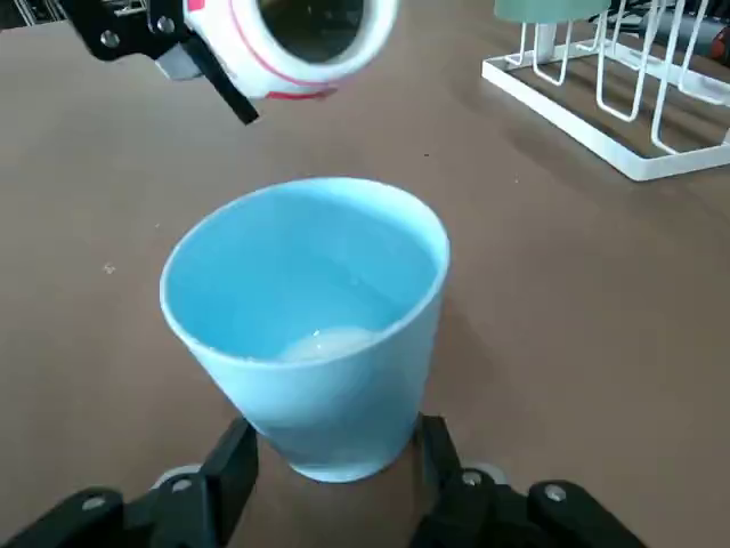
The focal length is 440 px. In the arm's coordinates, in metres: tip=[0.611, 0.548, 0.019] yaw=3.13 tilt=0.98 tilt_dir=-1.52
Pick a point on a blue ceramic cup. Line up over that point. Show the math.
Blue ceramic cup: pixel (300, 291)
Spot straight below the gripper: (347, 449)
Offset right in the picture ~ -0.012 m
Offset up in the picture ~ 0.036 m
Picture right, in the arm's axes = (cos(yaw), sin(yaw)) = (cos(3.13), sin(3.13)) = (-1.000, 0.012)
Picture up, in the arm's axes = (-sin(yaw), cos(yaw)) = (-0.012, -1.000)
Move = offset right * picture right + offset up * picture up = -0.012 * (-1.000, 0.012) + 0.036 * (-0.012, -1.000) = (0.012, -0.036) m
New position = tip + move = (0.611, 0.548) + (0.012, -0.036) = (0.623, 0.512) m
Distance to move = sqrt(0.012**2 + (-0.036)**2) = 0.038 m
Lined up before the move (within 0.02 m)? 0.038 >= 0.02, so no
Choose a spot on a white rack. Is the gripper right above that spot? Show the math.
White rack: pixel (698, 86)
Spot straight below the gripper: (347, 449)
Offset right in the picture ~ 0.273 m
Offset up in the picture ~ 0.278 m
Picture right, in the arm's axes = (cos(yaw), sin(yaw)) = (cos(3.13), sin(3.13)) = (-1.000, 0.012)
Picture up, in the arm's axes = (-sin(yaw), cos(yaw)) = (-0.012, -1.000)
Move = offset right * picture right + offset up * picture up = 0.273 * (-1.000, 0.012) + 0.278 * (-0.012, -1.000) = (-0.276, -0.275) m
New position = tip + move = (0.611, 0.548) + (-0.276, -0.275) = (0.335, 0.273) m
Distance to move = sqrt((-0.276)**2 + (-0.275)**2) = 0.390 m
Lined up (within 0.02 m)? 0.390 >= 0.02, so no
